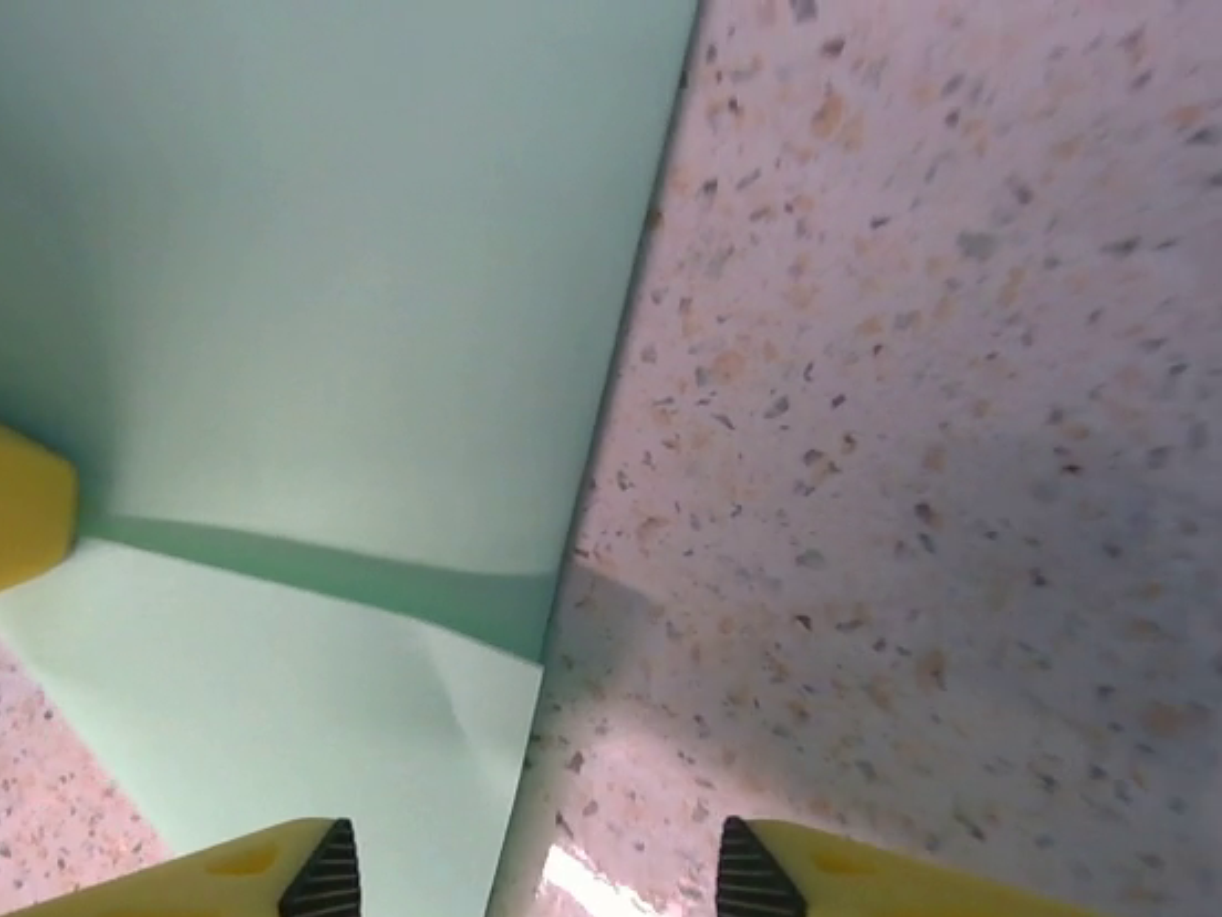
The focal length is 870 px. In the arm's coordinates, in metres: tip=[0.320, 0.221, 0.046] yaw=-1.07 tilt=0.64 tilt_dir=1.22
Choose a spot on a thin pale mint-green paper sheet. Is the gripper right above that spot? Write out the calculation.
Thin pale mint-green paper sheet: at (284, 260)
Going straight down, the gripper lands at: (649, 780)
Error right in the picture: about -0.046 m
Error up in the picture: about 0.076 m
Picture right, in the arm's axes = (cos(yaw), sin(yaw)) = (cos(-1.07), sin(-1.07)) = (0.480, -0.877)
Picture up, in the arm's axes = (-sin(yaw), cos(yaw)) = (0.877, 0.480)
Move = error right * picture right + error up * picture up = -0.046 * (0.480, -0.877) + 0.076 * (0.877, 0.480) = (0.045, 0.077) m
Goal = tip + move = (0.320, 0.221) + (0.045, 0.077) = (0.365, 0.298) m
Length of the move = sqrt(0.045^2 + 0.077^2) = 0.089 m
Lined up (within 0.02 m)? 0.089 >= 0.02, so no
